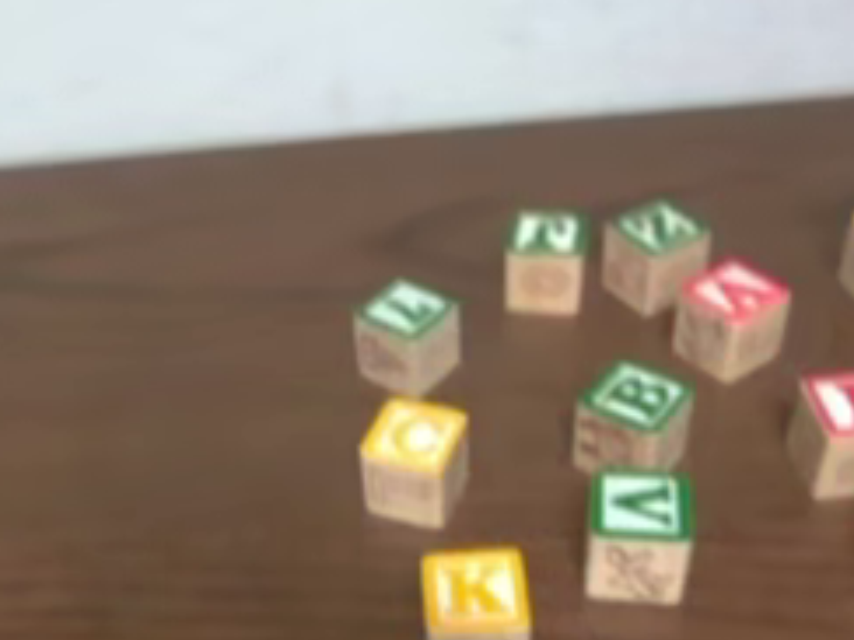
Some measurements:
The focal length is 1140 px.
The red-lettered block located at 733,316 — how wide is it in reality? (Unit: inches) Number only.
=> 1.6
